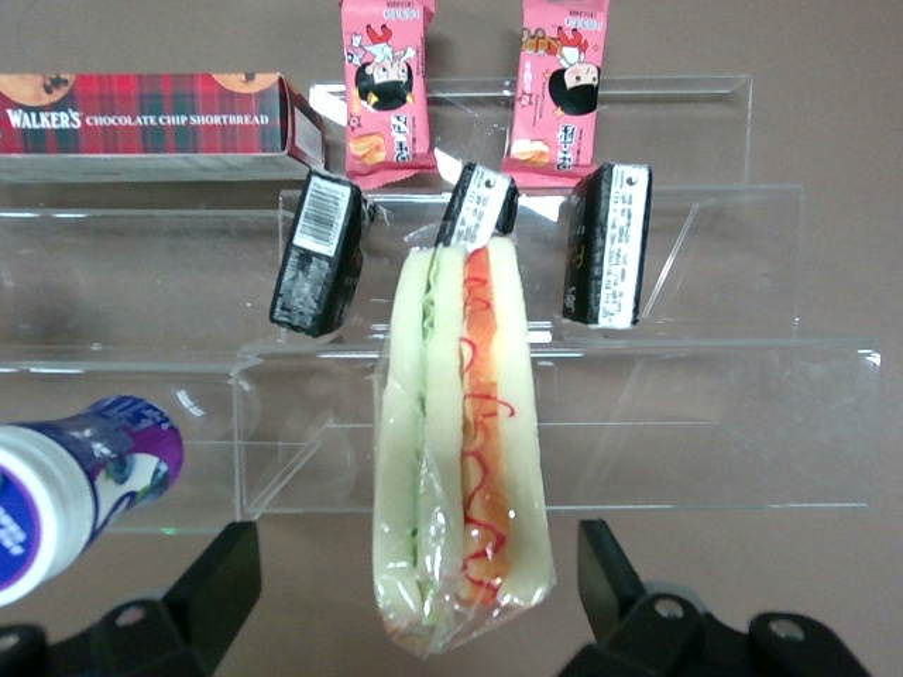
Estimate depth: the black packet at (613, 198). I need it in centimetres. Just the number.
24.3
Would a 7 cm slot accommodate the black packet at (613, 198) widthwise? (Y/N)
Y.
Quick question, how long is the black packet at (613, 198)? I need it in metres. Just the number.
0.074
